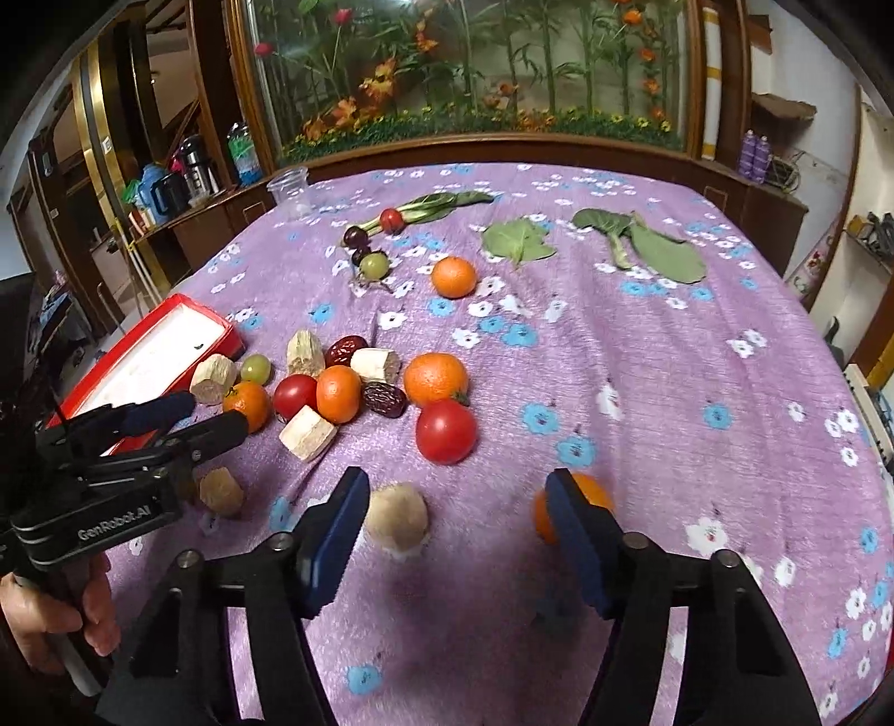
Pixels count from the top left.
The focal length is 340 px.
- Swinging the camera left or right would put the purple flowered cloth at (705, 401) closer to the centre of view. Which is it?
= right
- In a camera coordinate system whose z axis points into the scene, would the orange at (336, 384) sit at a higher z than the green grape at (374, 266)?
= no
